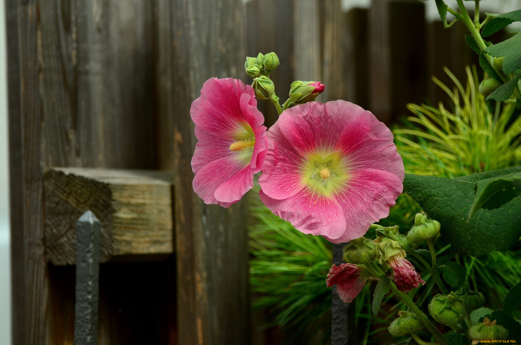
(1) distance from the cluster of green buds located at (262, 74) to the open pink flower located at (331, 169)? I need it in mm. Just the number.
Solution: 86
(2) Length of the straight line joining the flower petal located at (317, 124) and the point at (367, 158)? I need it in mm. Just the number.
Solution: 41
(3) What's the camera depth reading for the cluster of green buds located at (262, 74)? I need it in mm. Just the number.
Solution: 488
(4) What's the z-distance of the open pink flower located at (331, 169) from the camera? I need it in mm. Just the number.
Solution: 466
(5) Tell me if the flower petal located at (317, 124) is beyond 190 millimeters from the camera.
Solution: Yes.
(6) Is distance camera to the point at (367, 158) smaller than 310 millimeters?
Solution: No.
